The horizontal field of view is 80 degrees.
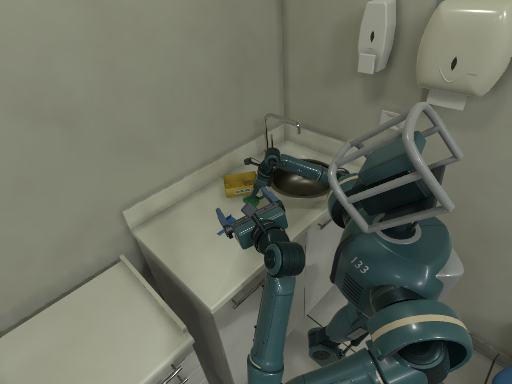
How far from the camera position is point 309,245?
4.733ft

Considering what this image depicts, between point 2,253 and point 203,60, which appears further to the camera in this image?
point 203,60

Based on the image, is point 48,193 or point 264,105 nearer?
point 48,193

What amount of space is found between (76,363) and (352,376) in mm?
890

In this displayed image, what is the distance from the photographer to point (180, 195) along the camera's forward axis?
150.2 cm

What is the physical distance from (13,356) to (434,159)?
1.76 metres

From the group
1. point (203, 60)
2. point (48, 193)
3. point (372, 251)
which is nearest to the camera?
point (372, 251)

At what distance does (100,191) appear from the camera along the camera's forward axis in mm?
1225

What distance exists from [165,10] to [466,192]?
141.7cm

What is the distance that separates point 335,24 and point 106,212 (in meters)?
1.29

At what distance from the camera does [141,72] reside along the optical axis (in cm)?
115.9

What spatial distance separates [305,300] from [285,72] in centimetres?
126.4

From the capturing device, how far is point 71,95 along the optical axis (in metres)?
1.02

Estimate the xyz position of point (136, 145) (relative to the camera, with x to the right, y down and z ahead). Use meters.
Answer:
(-0.490, -0.191, 1.258)

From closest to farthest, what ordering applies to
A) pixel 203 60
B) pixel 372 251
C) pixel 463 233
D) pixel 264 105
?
1. pixel 372 251
2. pixel 203 60
3. pixel 463 233
4. pixel 264 105

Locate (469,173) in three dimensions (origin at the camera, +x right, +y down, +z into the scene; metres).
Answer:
(0.881, -0.076, 1.267)

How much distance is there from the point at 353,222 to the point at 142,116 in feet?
3.02

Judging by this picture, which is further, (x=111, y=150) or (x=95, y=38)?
(x=111, y=150)

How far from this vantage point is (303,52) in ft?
5.10

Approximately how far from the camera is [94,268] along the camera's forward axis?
1.34 meters

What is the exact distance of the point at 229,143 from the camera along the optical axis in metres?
1.63

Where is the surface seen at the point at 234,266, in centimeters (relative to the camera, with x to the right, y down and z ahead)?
(-8.1, 28.2, 116.2)

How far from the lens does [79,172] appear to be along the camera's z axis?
1.14 meters
